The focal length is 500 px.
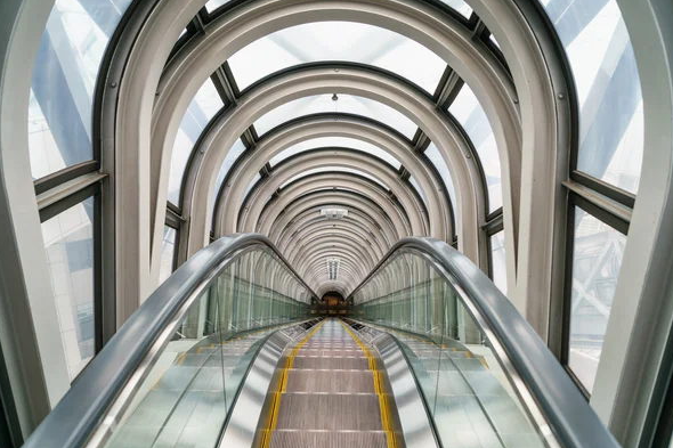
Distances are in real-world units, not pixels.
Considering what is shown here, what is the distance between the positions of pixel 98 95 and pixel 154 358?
555 centimetres

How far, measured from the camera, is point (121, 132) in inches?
256

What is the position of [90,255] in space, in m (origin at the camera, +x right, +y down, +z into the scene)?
(-3.08, 0.40, 6.33)

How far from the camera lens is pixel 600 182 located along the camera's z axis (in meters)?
5.46

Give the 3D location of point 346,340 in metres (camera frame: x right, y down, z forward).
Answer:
(0.23, 2.77, 12.00)

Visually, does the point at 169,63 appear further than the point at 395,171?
No

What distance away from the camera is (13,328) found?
3.87 metres

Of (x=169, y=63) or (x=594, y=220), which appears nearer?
(x=594, y=220)

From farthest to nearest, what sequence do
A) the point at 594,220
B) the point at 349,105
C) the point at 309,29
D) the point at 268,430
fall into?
the point at 349,105 → the point at 309,29 → the point at 594,220 → the point at 268,430

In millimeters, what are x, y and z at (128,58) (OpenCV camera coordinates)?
(-2693, -2140, 6535)

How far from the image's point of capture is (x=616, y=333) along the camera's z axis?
3971mm

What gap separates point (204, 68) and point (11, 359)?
5597 mm

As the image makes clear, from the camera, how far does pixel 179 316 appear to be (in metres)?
2.25

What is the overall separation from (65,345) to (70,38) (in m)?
3.33

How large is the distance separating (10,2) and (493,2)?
534 centimetres

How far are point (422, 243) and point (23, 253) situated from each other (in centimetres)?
306

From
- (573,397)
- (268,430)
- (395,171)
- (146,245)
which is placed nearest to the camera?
(573,397)

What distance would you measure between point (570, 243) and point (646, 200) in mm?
2633

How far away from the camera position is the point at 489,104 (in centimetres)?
799

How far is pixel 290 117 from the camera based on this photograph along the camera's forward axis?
13.9 m

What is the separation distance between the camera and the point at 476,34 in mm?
8015

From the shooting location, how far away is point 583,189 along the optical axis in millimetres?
5810

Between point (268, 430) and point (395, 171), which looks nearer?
point (268, 430)
